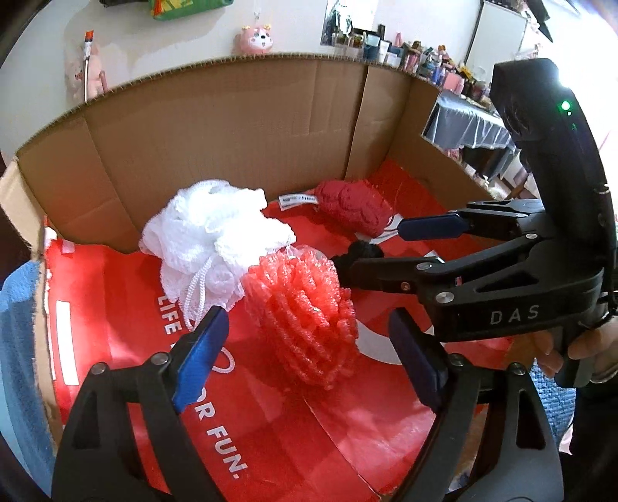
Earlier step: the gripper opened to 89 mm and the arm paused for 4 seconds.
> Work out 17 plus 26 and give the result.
43
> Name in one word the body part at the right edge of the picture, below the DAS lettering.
Hand
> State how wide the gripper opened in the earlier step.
The gripper opened to 89 mm.
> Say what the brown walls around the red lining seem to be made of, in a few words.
Corrugated cardboard
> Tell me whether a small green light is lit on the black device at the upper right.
Yes, it is lit.
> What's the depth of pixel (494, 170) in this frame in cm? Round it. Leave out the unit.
134
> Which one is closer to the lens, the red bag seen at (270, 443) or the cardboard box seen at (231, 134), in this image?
red bag
